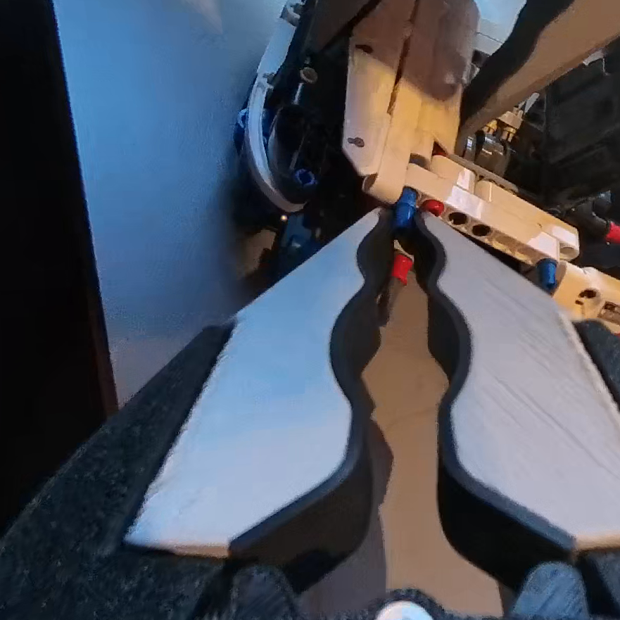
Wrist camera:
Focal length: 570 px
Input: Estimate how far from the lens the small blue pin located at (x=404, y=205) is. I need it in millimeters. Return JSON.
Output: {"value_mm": 140}
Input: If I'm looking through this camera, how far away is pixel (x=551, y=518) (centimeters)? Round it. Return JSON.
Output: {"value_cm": 6}
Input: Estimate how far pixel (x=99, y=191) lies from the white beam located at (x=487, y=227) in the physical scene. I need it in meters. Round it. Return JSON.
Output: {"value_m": 0.11}
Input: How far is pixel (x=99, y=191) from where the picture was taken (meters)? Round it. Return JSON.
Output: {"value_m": 0.16}
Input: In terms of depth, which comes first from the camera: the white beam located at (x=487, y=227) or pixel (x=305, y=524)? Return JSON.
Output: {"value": "pixel (x=305, y=524)"}
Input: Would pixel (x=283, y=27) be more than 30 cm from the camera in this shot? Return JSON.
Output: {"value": false}
